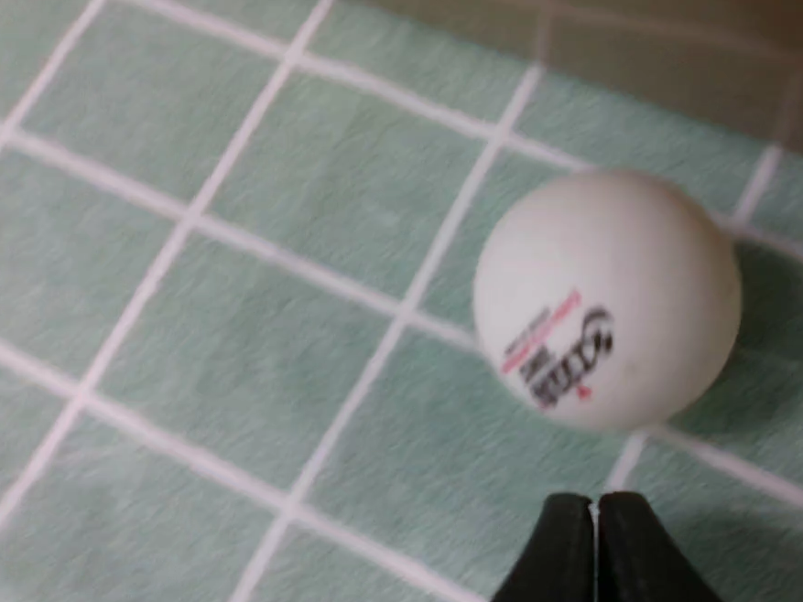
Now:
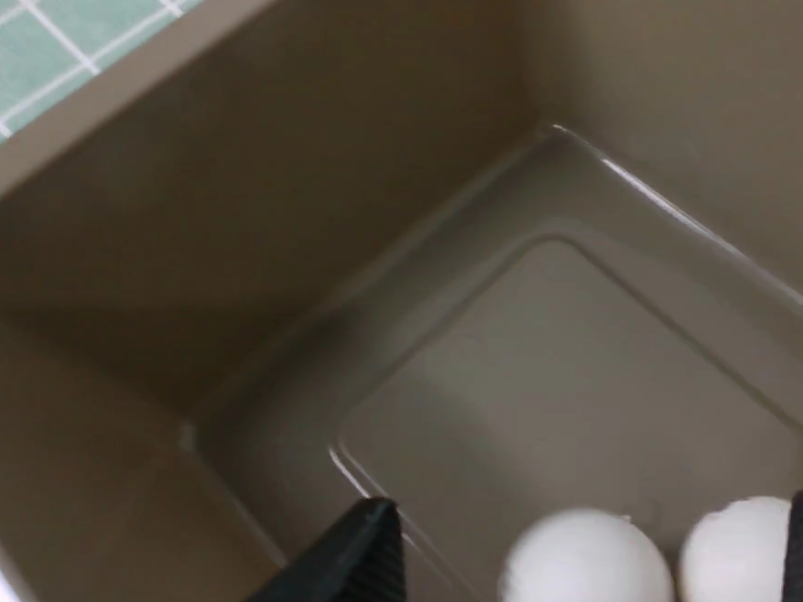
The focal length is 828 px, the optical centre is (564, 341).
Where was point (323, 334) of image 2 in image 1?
out of view
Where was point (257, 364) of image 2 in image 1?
out of view
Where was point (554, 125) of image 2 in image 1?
out of view
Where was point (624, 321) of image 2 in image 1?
out of view
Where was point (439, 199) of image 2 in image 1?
out of view
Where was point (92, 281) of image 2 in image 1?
out of view
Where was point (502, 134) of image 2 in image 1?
out of view
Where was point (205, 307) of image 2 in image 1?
out of view
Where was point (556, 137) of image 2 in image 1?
out of view
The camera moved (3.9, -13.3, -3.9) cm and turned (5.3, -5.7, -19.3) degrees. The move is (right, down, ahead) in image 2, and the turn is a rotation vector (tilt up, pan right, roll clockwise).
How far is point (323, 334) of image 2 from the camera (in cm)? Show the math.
In image 1: out of view, so can't triangulate
Depth ≈ 25.7 cm
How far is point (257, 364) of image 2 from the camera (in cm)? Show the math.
In image 1: out of view, so can't triangulate
Depth ≈ 25.4 cm
